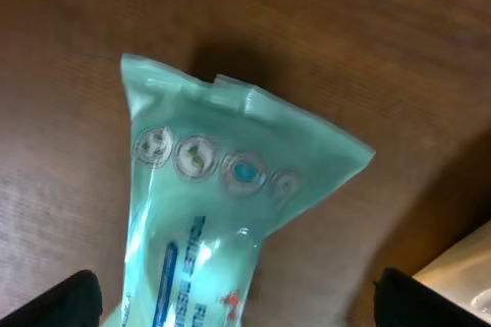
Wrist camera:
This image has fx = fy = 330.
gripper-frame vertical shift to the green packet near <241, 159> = up: 3.2 cm
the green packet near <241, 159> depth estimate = 9.9 cm
